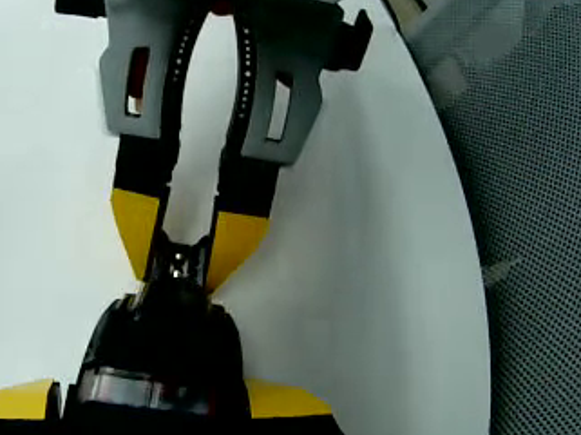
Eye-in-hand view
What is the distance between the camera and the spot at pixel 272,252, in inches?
7.9 in.

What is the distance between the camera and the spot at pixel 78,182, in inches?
7.3 in.

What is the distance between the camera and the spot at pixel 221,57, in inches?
10.4 in.

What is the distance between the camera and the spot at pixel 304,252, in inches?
8.1 in.

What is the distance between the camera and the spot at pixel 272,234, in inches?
8.1 in.

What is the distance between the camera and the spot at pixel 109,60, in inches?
4.8 in.

